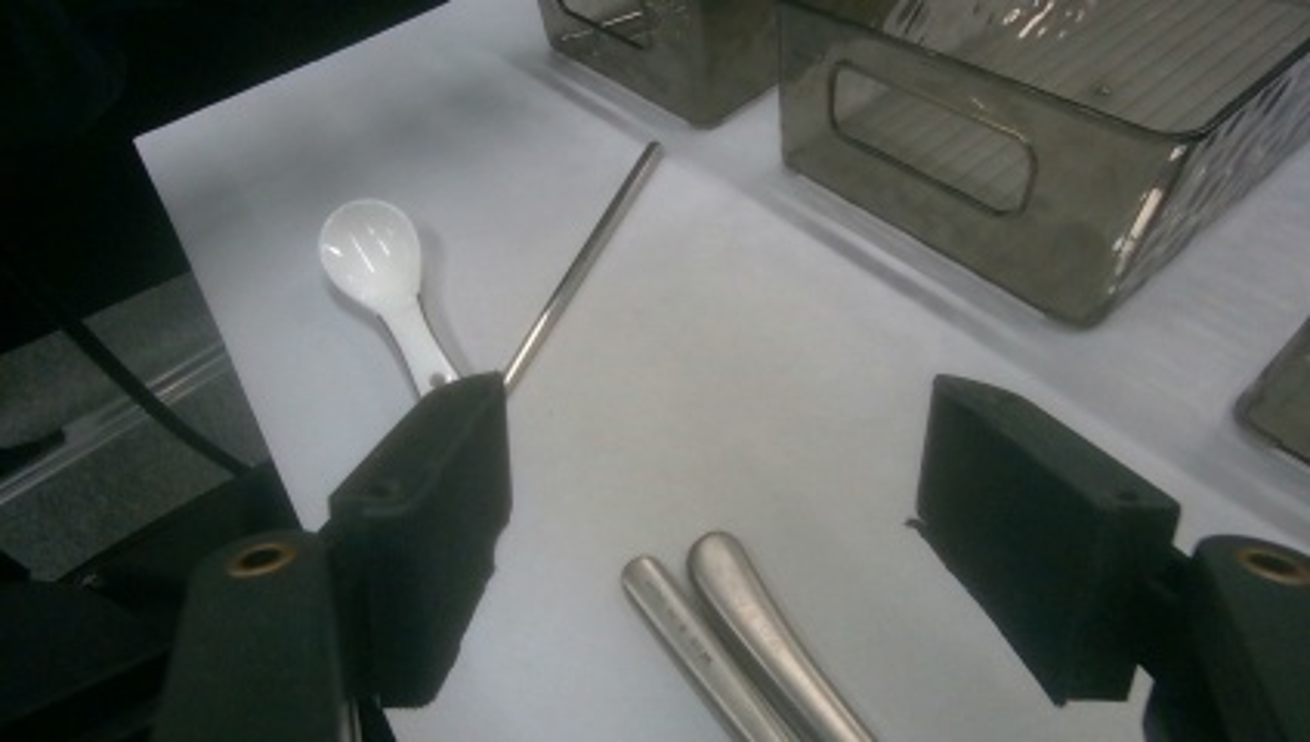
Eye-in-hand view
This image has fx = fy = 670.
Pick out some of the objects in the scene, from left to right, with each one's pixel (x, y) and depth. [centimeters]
1. white spoon: [369, 248], 29.6 cm
2. silver metal utensil handle: [641, 171], 32.0 cm
3. transparent gray plastic bin: [702, 63], 31.1 cm
4. silver metal utensil handle: [739, 607], 18.9 cm
5. silver metal utensil handle: [743, 712], 17.4 cm
6. transparent gray plastic bin: [1061, 153], 19.2 cm
7. transparent gray plastic bin: [1274, 406], 18.8 cm

